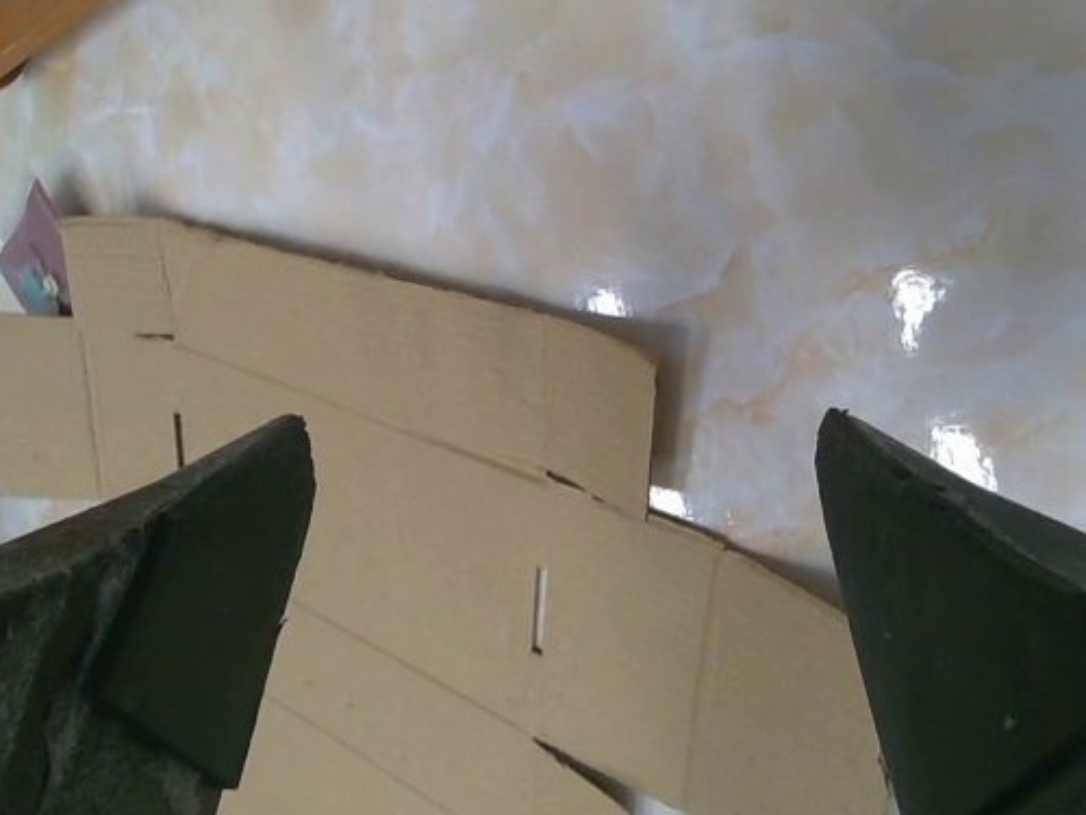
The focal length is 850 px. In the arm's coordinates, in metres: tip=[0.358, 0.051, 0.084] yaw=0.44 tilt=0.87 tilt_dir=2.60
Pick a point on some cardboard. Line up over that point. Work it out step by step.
Cardboard: at (498, 618)
Where the gripper would land: (727, 356)
Error right in the image ≈ -0.074 m
Error up in the image ≈ -0.094 m
Image right, in the arm's axes = (cos(yaw), sin(yaw)) = (cos(0.44), sin(0.44)) = (0.905, 0.426)
Image up, in the arm's axes = (-sin(yaw), cos(yaw)) = (-0.426, 0.905)
Move = error right × image right + error up × image up = -0.074 × (0.905, 0.426) + (-0.094) × (-0.426, 0.905) = (-0.027, -0.117) m
New position = tip + move = (0.358, 0.051) + (-0.027, -0.117) = (0.331, -0.066) m
Distance to move = √((-0.027)² + (-0.117)²) = 0.120 m
Lined up before the move (within 0.02 m)? 0.120 ≥ 0.02, so no
